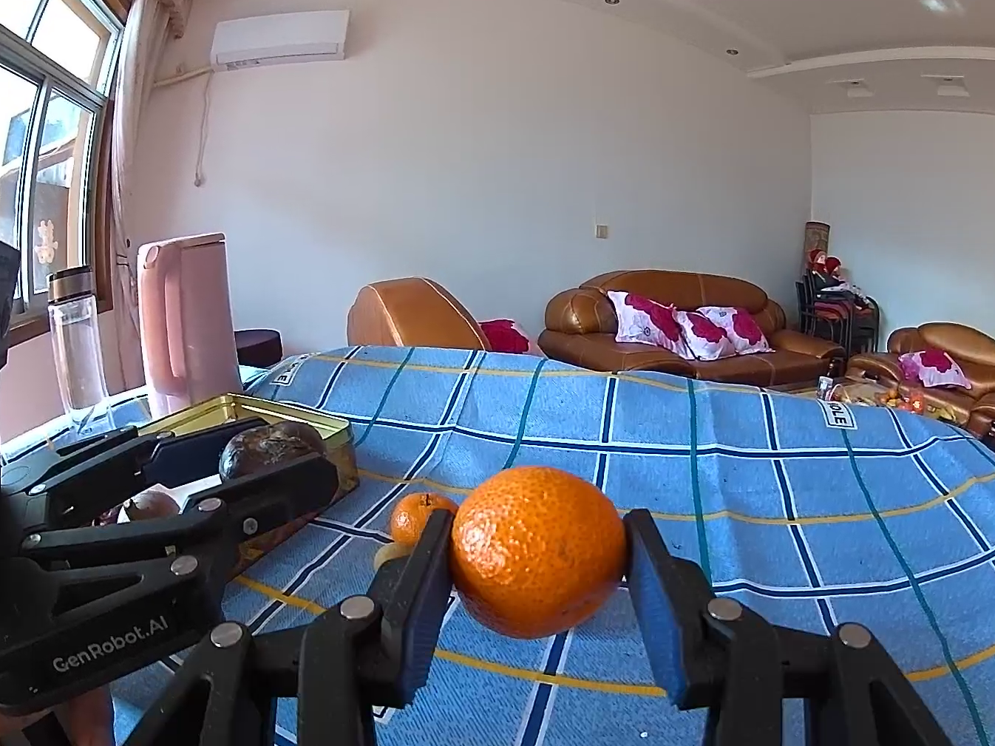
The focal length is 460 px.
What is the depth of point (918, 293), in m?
2.743
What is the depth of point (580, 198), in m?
2.713
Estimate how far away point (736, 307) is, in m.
2.987
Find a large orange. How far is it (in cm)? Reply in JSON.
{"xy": [537, 557], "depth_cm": 9.3}
